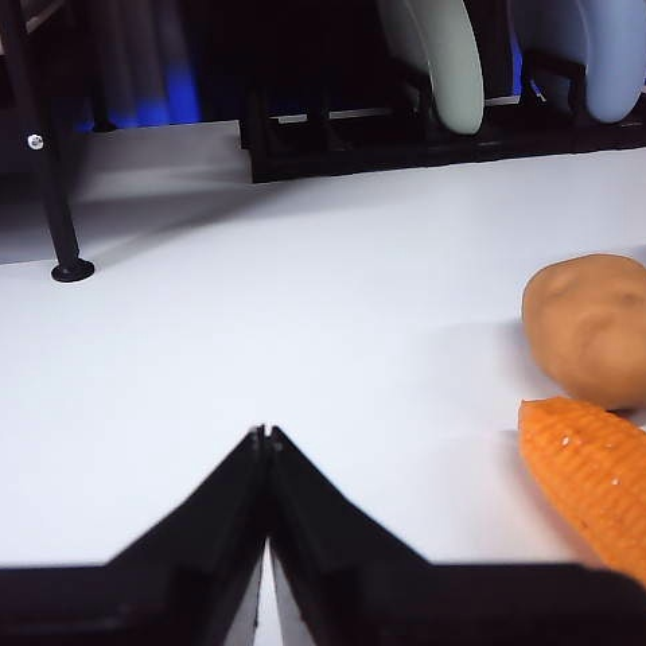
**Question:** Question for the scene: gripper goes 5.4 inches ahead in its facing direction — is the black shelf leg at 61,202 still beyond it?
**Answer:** Yes.

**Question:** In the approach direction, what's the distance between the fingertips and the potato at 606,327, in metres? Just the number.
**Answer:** 0.115

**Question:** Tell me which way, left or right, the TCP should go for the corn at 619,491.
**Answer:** right

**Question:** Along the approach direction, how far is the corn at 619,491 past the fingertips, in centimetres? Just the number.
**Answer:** 4.8

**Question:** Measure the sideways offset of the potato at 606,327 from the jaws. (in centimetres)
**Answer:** 13.6 to the right

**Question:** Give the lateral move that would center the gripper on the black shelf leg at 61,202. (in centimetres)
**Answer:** 12.9 to the left

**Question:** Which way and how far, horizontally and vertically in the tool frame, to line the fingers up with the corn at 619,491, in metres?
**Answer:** 0.112 to the right, 0.046 down

